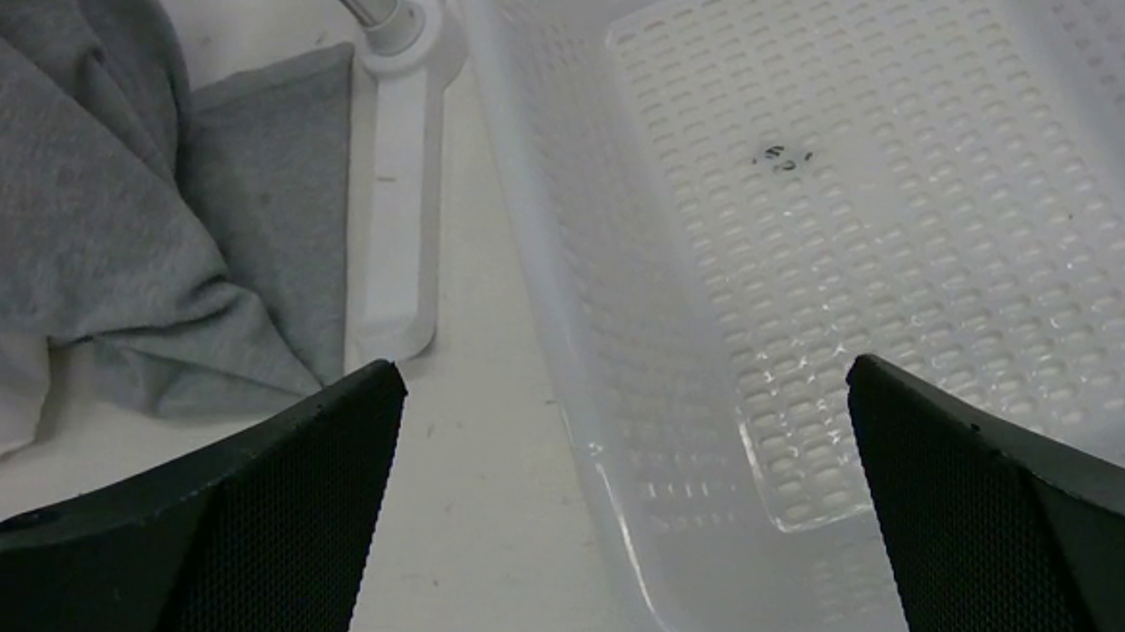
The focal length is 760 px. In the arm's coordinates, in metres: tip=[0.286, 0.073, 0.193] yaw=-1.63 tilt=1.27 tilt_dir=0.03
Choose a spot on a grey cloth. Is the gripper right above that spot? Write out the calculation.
Grey cloth: pixel (122, 259)
Going straight down, the gripper lands at: (746, 470)
Offset right in the image: about -0.277 m
Offset up in the image: about 0.098 m
Image right, in the arm's axes = (cos(yaw), sin(yaw)) = (cos(-1.63), sin(-1.63)) = (-0.059, -0.998)
Image up, in the arm's axes = (-sin(yaw), cos(yaw)) = (0.998, -0.059)
Move = offset right * image right + offset up * image up = -0.277 * (-0.059, -0.998) + 0.098 * (0.998, -0.059) = (0.114, 0.271) m
Target = tip + move = (0.286, 0.073) + (0.114, 0.271) = (0.400, 0.344) m
Length of the move = sqrt(0.114^2 + 0.271^2) = 0.294 m
Lined up (within 0.02 m)? 0.294 >= 0.02, so no
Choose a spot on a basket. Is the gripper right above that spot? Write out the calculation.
Basket: pixel (854, 74)
Going straight down, the gripper lands at: (746, 470)
Offset right in the image: about 0.061 m
Offset up in the image: about 0.182 m
Image right, in the arm's axes = (cos(yaw), sin(yaw)) = (cos(-1.63), sin(-1.63)) = (-0.059, -0.998)
Image up, in the arm's axes = (-sin(yaw), cos(yaw)) = (0.998, -0.059)
Move = offset right * image right + offset up * image up = 0.061 * (-0.059, -0.998) + 0.182 * (0.998, -0.059) = (0.178, -0.072) m
Target = tip + move = (0.286, 0.073) + (0.178, -0.072) = (0.464, 0.001) m
Length of the move = sqrt(0.178^2 + (-0.072)^2) = 0.192 m
Lined up (within 0.02 m)? 0.192 >= 0.02, so no
